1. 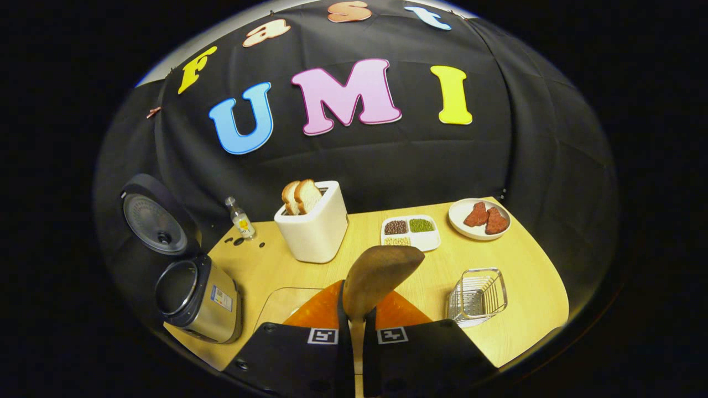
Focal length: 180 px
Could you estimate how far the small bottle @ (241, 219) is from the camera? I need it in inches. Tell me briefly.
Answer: I'd estimate 21.5 inches.
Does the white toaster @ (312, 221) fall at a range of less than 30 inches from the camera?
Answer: Yes
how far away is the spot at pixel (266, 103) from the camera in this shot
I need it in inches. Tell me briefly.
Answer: Roughly 19.5 inches.
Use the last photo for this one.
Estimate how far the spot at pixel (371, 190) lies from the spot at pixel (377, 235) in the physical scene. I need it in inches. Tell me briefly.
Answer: About 10.1 inches, straight-line.
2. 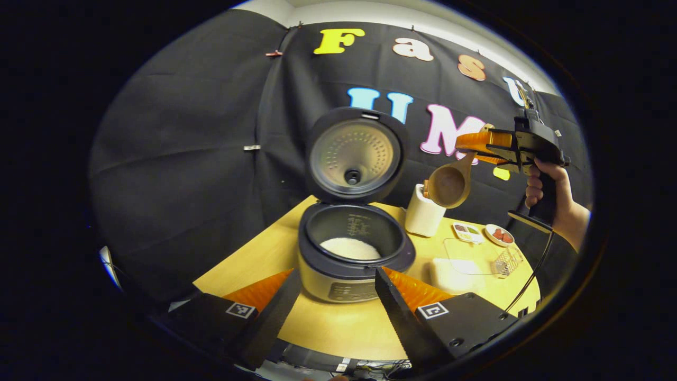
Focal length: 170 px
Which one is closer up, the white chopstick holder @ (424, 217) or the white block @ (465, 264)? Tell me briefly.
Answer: The white block, by the look of it.
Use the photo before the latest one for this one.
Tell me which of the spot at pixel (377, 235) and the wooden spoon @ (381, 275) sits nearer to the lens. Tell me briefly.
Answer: Going with the wooden spoon @ (381, 275).
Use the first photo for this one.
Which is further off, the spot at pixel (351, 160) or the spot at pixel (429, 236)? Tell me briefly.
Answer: I'd go with the spot at pixel (351, 160).
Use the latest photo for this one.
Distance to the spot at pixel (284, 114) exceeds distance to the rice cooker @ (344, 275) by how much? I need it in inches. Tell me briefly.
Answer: 24.3 inches, approximately.
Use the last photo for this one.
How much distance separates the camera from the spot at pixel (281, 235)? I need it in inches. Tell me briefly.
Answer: Close to 19.7 inches.
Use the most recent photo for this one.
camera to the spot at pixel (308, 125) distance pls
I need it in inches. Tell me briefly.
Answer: Somewhere near 32.7 inches.
